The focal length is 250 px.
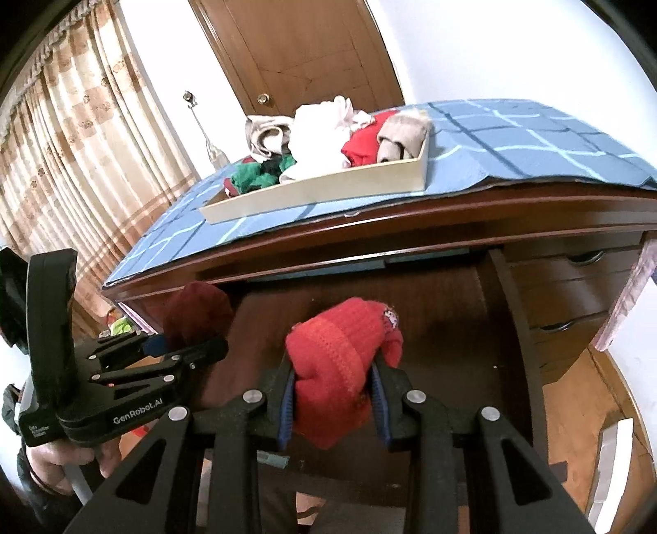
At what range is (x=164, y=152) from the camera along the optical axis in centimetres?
110.3

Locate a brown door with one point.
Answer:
(296, 54)

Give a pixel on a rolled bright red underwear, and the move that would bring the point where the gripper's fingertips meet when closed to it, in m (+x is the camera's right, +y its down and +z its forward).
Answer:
(341, 353), offset (0.002, -0.011, -0.039)

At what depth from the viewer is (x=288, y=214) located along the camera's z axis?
0.848 ft

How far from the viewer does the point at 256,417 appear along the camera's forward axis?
7.0 centimetres

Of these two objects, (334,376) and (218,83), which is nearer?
(334,376)

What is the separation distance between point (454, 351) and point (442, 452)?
0.754 feet

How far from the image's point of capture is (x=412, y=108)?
519 millimetres

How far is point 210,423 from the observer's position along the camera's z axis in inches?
2.56

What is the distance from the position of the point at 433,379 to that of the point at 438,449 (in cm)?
21.0

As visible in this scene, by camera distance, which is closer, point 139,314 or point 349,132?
point 349,132

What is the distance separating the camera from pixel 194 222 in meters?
0.399

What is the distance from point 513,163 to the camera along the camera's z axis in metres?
0.180

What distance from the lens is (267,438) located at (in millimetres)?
63

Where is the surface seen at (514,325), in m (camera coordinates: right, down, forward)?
(0.149, 0.035, 0.166)

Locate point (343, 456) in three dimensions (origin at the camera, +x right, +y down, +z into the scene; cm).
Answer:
(1.0, 17.4, 21.1)

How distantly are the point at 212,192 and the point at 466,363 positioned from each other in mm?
600

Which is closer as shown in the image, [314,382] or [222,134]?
[314,382]

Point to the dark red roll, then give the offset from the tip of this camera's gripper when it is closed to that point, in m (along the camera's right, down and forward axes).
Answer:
(197, 308), offset (-0.099, -0.018, 0.036)
